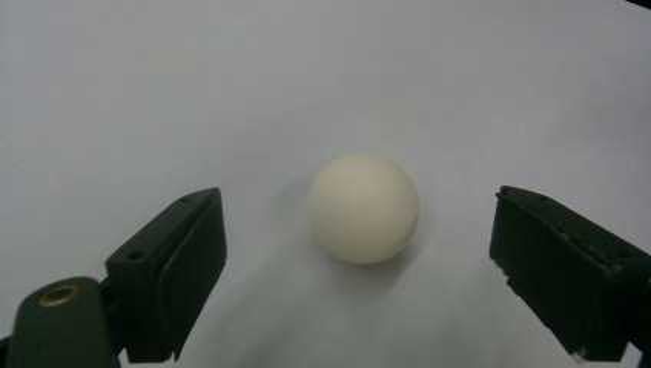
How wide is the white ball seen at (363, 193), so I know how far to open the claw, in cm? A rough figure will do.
I'd say 4cm.
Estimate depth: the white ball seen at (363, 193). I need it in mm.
Its depth is about 107mm.
